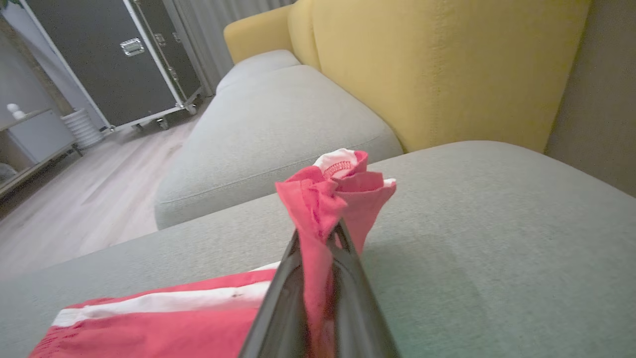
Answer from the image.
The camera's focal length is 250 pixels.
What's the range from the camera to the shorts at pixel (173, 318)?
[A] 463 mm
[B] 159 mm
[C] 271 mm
B
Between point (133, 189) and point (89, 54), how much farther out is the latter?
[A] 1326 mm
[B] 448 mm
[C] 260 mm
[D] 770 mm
B
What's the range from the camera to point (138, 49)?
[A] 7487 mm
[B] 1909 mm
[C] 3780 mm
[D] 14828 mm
B
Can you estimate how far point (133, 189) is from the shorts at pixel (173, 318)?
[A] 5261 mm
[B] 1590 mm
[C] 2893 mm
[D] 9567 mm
B
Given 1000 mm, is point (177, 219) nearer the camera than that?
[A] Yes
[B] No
A
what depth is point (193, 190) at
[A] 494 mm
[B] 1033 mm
A
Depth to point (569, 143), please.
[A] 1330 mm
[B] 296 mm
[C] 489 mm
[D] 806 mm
C
